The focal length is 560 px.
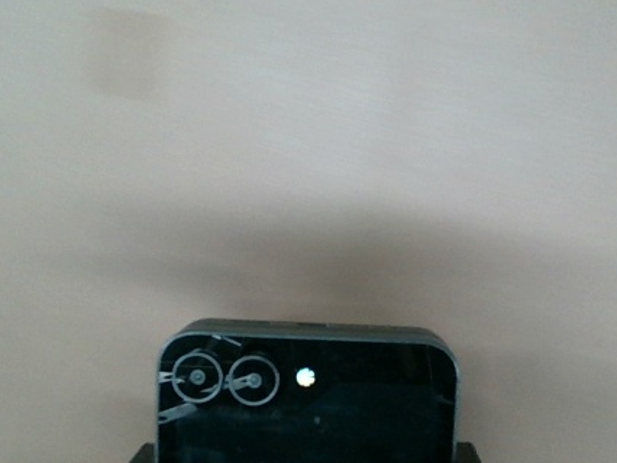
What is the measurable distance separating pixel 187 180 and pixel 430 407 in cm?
12.2

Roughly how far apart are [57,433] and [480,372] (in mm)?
166

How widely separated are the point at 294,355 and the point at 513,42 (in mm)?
131

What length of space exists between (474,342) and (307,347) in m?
0.093

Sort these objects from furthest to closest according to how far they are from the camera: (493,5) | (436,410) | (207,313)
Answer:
(207,313) → (493,5) → (436,410)

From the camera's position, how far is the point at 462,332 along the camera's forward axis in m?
0.200

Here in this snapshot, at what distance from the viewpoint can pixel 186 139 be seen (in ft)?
0.674

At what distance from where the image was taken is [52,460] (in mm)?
224

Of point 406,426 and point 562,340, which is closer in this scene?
point 406,426

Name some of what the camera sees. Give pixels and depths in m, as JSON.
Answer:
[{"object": "small black squarish phone", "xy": [309, 427], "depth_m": 0.130}]

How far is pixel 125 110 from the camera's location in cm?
20.7

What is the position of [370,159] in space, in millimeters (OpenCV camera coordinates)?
(22, -25, 198)

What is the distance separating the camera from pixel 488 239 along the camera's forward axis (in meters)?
0.196

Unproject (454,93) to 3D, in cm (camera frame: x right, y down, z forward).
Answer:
(5.0, -4.8, 19.2)

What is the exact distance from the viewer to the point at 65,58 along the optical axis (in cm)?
20.8

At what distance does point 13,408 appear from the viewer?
0.734 ft

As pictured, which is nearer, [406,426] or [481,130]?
[406,426]

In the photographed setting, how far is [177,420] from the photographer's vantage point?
13.1 centimetres
